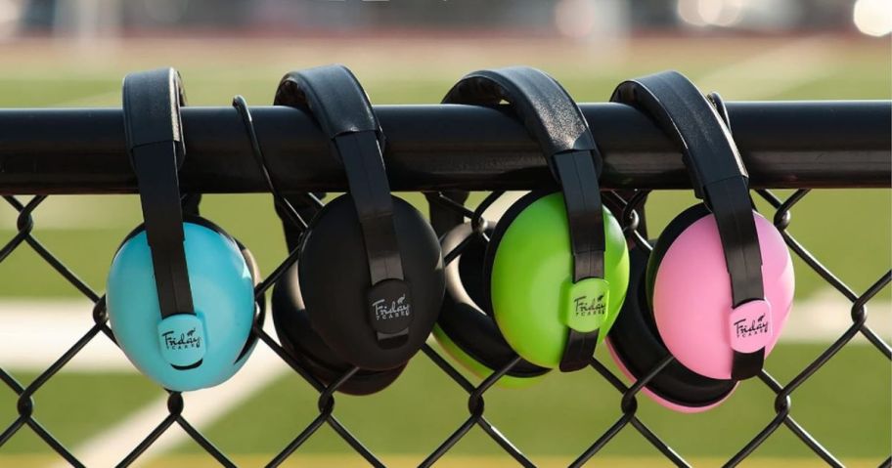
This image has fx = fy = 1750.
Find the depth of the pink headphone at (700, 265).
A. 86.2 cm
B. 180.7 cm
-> A
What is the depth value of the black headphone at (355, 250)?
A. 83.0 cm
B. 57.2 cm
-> A
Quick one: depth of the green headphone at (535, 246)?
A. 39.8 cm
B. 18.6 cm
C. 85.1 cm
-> C
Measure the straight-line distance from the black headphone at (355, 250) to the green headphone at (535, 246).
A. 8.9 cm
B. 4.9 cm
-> A
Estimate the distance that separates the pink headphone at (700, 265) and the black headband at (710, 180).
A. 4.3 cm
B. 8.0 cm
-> A
